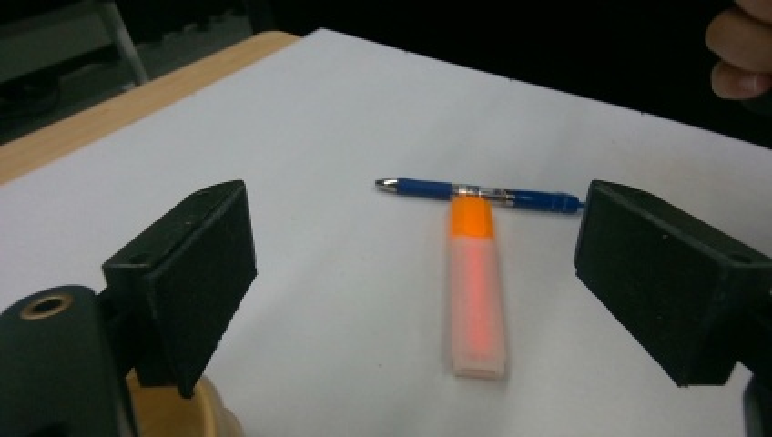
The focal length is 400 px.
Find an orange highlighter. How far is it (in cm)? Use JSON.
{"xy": [477, 343], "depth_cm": 19.9}
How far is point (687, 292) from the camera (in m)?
0.069
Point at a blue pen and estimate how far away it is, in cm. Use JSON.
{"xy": [556, 203], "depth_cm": 26.7}
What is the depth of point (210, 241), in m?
0.078
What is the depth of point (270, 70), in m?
0.425
